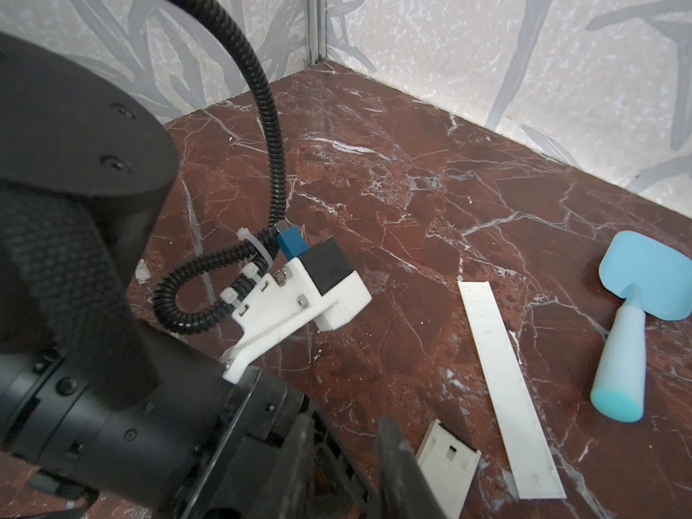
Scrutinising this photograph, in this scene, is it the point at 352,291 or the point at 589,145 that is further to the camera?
the point at 589,145

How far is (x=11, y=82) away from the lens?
0.066 m

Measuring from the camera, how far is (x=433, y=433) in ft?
0.625

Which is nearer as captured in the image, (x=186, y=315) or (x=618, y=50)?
(x=186, y=315)

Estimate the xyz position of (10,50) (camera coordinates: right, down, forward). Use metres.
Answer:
(-0.083, -0.049, 0.071)

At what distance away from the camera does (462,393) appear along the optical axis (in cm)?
21.6

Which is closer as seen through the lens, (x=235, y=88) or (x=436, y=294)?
(x=436, y=294)

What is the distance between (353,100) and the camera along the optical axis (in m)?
0.484

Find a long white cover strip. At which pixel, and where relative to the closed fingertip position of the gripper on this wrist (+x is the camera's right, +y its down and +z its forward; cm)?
(507,395), offset (12.1, 4.2, 12.1)

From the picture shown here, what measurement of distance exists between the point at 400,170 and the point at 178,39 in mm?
401

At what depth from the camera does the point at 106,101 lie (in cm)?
8.3

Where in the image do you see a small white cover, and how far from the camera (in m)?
(444, 467), 0.179 m

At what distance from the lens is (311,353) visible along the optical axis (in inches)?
9.05

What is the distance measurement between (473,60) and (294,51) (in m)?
0.356

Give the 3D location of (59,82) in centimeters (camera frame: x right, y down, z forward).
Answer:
(-7.5, -4.4, 7.6)

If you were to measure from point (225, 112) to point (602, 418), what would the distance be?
0.539 metres

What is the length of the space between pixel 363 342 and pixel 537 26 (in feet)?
1.445

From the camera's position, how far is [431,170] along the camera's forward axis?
377mm

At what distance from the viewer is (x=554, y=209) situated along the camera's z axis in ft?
1.122
